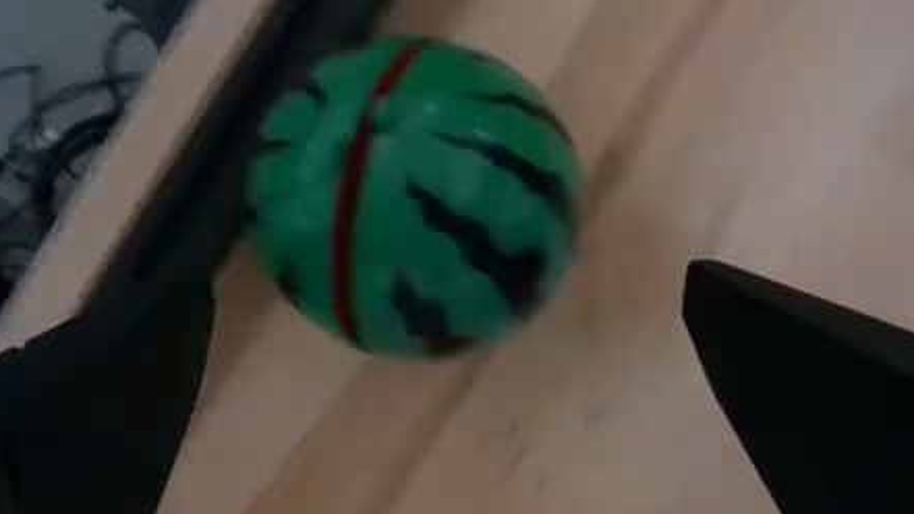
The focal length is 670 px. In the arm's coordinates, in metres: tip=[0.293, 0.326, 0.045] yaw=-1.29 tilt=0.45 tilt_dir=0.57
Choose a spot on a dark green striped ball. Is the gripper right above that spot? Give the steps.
Dark green striped ball: pixel (415, 195)
Spot straight below the gripper: (455, 297)
Error right in the picture ≈ -0.005 m
Error up in the picture ≈ 0.016 m
Picture right, in the arm's axes = (cos(yaw), sin(yaw)) = (cos(-1.29), sin(-1.29)) = (0.277, -0.961)
Picture up, in the arm's axes = (-sin(yaw), cos(yaw)) = (0.961, 0.277)
Move = error right * picture right + error up * picture up = -0.005 * (0.277, -0.961) + 0.016 * (0.961, 0.277) = (0.014, 0.009) m
Target = tip + move = (0.293, 0.326) + (0.014, 0.009) = (0.307, 0.335) m
Length of the move = sqrt(0.014^2 + 0.009^2) = 0.017 m
Lined up (within 0.02 m)? 0.017 < 0.02, so yes
